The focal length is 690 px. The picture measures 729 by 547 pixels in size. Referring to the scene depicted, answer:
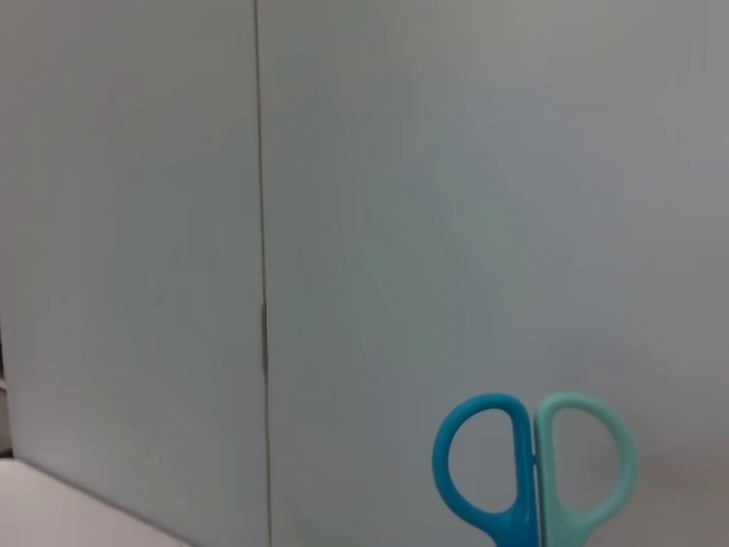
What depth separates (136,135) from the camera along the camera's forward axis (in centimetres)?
53.9

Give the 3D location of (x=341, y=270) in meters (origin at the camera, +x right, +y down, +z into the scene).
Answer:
(-0.019, -0.003, 0.423)

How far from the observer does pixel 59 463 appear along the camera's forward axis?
68.9cm

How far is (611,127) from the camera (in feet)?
1.03

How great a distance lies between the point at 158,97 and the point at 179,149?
44 mm

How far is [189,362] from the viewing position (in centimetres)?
53.1

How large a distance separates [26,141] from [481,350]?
1.636 feet

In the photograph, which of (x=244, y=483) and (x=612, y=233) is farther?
(x=244, y=483)

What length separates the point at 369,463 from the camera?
42.8cm

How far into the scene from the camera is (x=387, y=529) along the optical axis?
0.42 meters

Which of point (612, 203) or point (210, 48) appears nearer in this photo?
point (612, 203)

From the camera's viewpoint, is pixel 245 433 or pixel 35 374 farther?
pixel 35 374

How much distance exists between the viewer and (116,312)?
0.59m

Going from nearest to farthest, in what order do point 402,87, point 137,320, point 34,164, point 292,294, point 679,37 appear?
1. point 679,37
2. point 402,87
3. point 292,294
4. point 137,320
5. point 34,164

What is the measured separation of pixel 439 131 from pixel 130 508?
0.45 meters

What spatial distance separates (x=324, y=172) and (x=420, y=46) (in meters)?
0.10

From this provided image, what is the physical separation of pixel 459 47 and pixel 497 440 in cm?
20.7

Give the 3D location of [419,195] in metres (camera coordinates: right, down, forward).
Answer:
(0.026, -0.044, 0.381)

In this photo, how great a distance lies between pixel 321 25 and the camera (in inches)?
16.18

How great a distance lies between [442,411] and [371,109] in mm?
176

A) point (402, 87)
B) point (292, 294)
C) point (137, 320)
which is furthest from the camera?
point (137, 320)

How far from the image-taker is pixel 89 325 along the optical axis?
618 millimetres

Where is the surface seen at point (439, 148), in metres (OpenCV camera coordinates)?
(0.036, -0.068, 0.370)
